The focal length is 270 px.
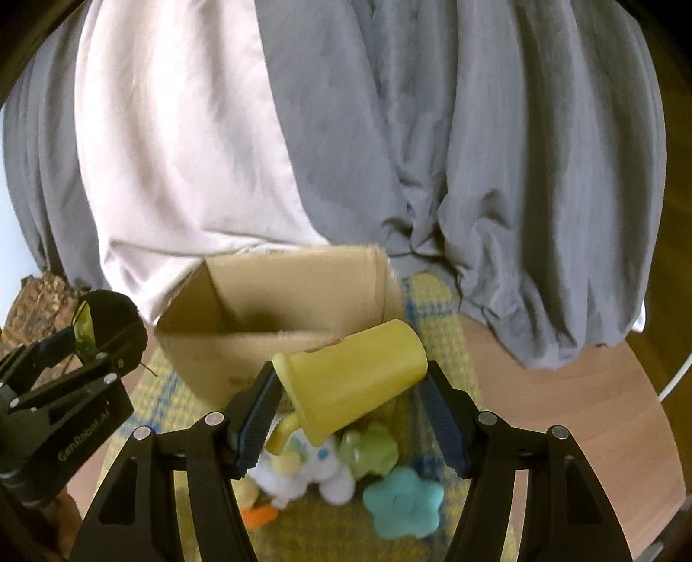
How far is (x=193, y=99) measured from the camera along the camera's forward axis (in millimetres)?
260

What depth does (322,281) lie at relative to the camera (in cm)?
34.2

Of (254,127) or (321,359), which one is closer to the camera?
(321,359)

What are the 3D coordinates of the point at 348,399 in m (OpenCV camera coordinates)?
(0.000, 0.036, 0.088)

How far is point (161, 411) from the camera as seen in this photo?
28.8cm

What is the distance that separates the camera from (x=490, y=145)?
0.870 ft

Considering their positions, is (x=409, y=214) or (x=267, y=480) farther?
(x=409, y=214)

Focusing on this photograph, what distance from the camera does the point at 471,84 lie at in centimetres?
21.6

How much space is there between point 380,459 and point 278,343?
0.14 m

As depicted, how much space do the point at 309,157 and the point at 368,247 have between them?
199mm

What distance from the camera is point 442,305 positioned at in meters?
0.46

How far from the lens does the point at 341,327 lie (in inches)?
15.27

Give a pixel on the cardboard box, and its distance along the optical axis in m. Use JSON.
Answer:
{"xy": [277, 298], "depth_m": 0.355}

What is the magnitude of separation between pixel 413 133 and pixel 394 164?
0.07 m

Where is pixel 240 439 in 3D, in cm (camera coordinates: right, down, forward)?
(-3.0, 3.9, 6.2)

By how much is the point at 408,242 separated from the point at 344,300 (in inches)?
7.79

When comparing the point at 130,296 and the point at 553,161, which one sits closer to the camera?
the point at 553,161

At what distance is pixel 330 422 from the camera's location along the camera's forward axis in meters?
0.08
